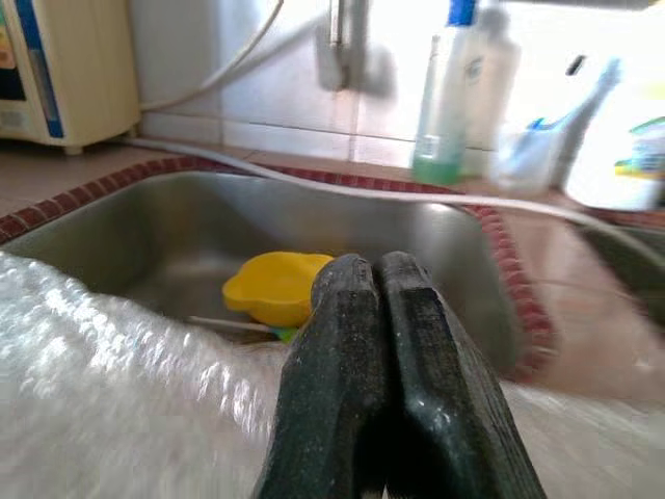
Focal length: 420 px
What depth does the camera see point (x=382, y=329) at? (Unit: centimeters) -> It's 6.8cm away.
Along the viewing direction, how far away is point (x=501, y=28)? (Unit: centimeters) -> Estimated at 48.9cm.
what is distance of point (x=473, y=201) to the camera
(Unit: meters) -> It's roughly 0.464m from the lens.
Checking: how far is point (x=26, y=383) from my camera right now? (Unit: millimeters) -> Roughly 149mm from the viewpoint.
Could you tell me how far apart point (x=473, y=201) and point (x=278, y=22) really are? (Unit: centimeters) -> Roughly 33.6cm.
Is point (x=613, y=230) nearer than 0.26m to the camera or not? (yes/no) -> no
